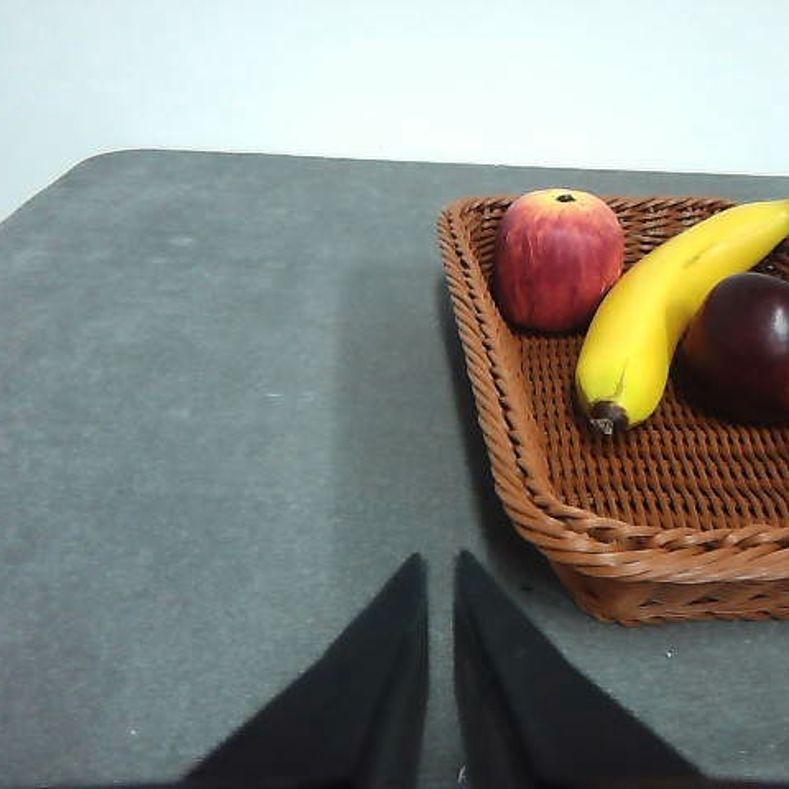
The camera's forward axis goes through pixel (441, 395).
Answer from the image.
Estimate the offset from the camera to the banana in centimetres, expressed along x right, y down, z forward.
(9.6, -3.7, 35.3)

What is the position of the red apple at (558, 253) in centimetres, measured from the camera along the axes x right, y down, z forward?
(5.9, -7.2, 37.8)

